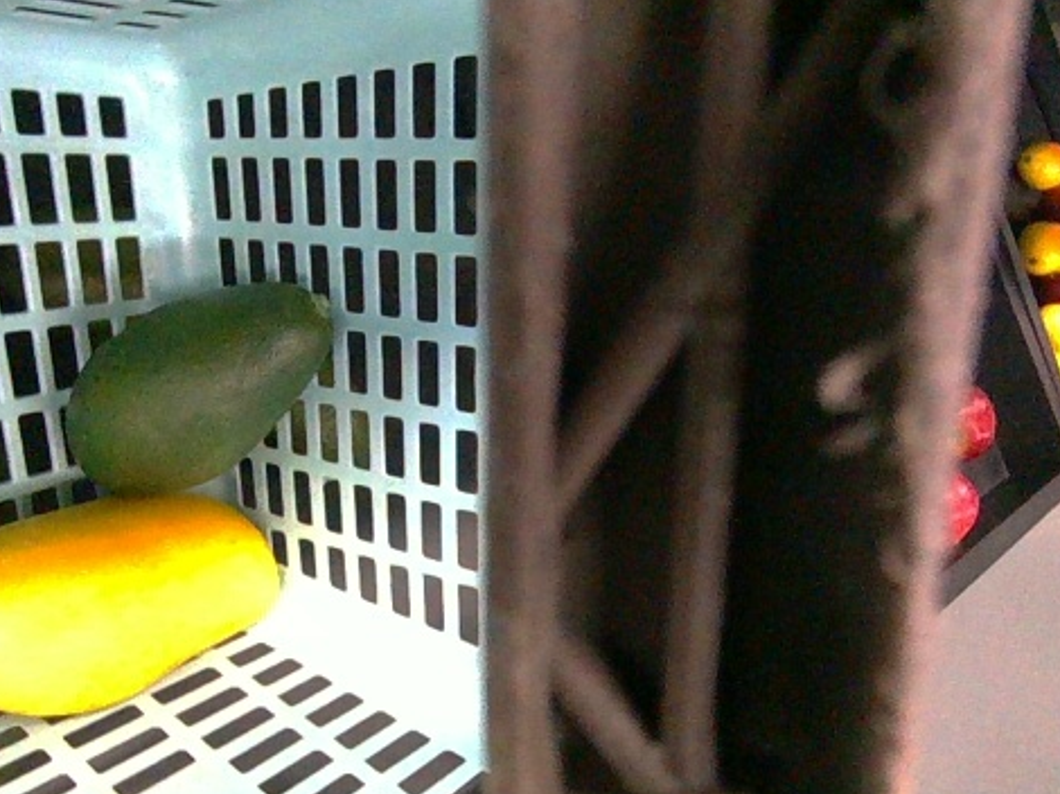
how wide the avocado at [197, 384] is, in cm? Probably around 5.3 cm.
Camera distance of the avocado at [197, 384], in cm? Roughly 27.0 cm from the viewpoint.
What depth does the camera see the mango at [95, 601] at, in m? Roughly 0.263 m.
